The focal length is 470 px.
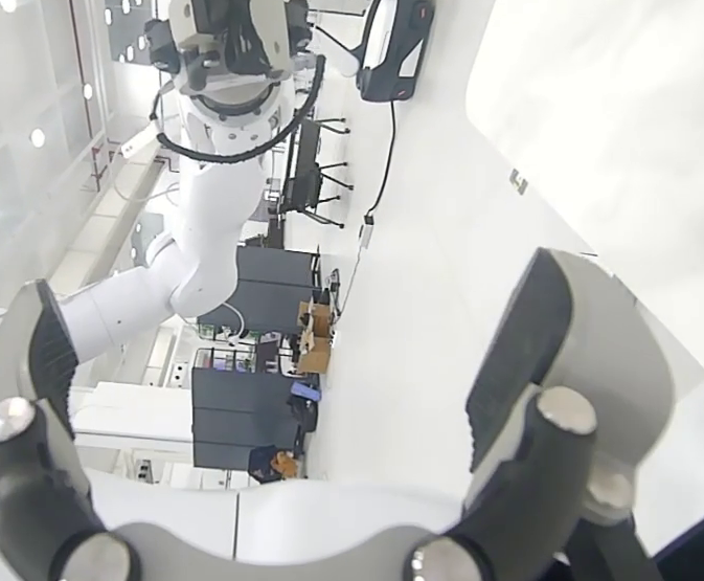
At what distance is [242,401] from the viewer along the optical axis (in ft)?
15.602

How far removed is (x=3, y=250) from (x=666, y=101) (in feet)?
23.390

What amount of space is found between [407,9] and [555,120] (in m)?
2.685

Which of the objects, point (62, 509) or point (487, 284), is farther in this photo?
point (487, 284)

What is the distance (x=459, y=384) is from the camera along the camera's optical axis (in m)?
2.176

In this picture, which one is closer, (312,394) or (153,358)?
(312,394)

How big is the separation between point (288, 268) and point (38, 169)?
4322 millimetres

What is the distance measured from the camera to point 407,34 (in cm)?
274.3

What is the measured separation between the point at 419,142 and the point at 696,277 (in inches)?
106.58

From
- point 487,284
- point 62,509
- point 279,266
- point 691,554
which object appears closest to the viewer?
point 62,509

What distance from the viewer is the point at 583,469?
0.077 meters

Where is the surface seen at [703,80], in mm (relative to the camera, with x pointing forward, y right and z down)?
(317, 213, -133)

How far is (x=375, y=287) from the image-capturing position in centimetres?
350.4

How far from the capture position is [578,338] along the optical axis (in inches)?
3.47

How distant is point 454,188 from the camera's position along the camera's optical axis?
2354 mm

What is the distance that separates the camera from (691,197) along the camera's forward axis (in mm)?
323

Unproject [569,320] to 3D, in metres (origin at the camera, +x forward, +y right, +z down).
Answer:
(0.089, 0.037, 0.005)

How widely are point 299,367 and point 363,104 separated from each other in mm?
2596

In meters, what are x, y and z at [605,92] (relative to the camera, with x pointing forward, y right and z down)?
(0.395, 0.197, -0.161)

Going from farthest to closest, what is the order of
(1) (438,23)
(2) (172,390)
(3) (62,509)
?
(2) (172,390), (1) (438,23), (3) (62,509)

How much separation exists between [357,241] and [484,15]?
2.143m

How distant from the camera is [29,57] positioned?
17.831 ft

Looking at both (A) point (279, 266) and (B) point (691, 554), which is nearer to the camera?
(B) point (691, 554)
